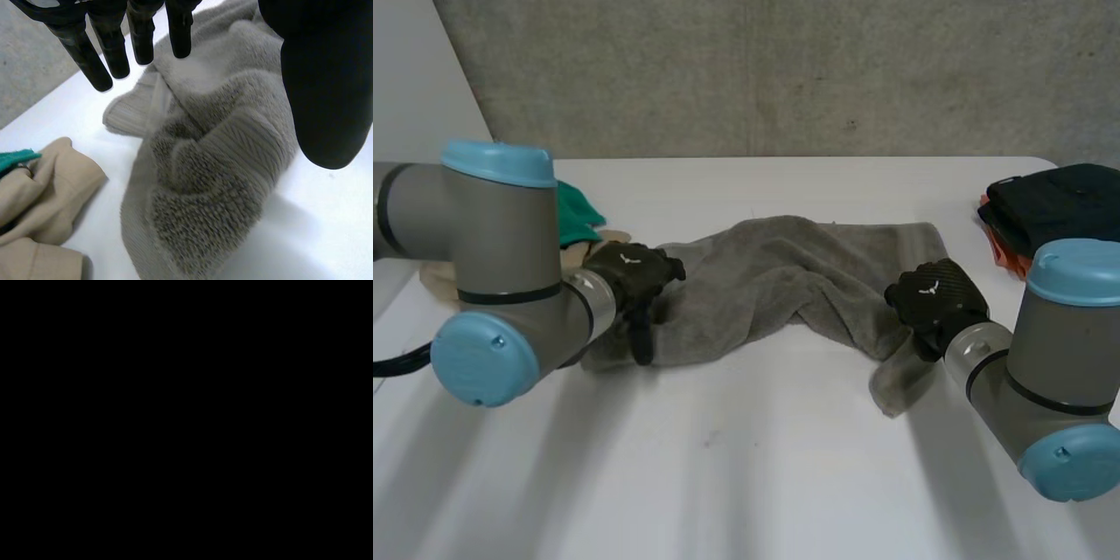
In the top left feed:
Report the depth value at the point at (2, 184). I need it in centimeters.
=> 19.1
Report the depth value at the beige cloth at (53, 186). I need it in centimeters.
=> 21.4
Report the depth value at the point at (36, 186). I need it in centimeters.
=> 19.4
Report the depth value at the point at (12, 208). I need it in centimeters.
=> 18.3
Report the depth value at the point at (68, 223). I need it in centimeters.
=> 20.9
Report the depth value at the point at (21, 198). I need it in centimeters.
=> 18.7
